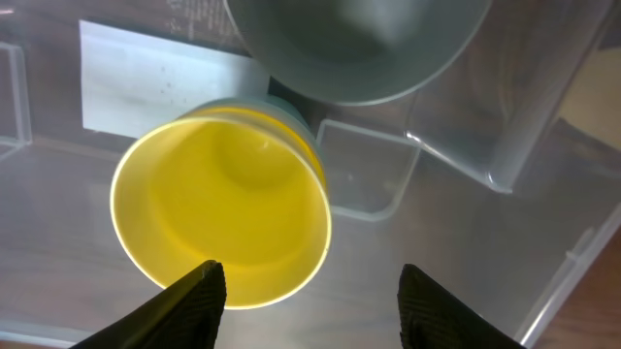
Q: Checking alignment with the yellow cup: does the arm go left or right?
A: left
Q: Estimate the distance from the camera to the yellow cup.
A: 177 millimetres
